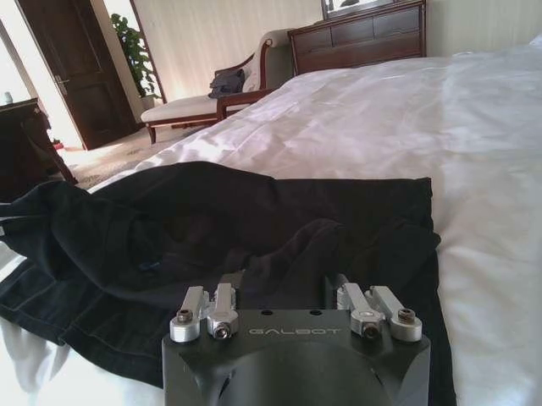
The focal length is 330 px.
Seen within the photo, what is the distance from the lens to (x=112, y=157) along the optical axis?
381.2 cm

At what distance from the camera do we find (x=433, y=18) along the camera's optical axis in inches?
115.78

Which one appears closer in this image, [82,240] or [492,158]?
[82,240]

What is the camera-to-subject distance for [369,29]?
2771 millimetres

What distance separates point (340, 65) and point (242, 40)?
1344 mm

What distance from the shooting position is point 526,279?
25.8 centimetres

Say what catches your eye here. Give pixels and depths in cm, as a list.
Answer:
- rumpled shirt [255,220]: 42.2 cm

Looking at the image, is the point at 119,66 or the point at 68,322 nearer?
the point at 68,322

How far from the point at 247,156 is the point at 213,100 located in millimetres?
3112

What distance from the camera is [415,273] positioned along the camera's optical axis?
280 millimetres

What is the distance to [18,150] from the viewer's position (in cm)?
299.0

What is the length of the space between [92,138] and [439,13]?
433.9cm

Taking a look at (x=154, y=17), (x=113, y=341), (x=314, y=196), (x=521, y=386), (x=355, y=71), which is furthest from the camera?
(x=154, y=17)

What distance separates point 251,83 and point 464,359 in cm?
339.8

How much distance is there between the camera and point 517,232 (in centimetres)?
30.2

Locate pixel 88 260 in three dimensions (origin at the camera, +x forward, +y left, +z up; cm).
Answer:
(34.0, 18.4, -5.6)

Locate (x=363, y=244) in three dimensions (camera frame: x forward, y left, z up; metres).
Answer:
(0.324, -0.094, -0.038)

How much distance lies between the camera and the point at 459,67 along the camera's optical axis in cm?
100.9
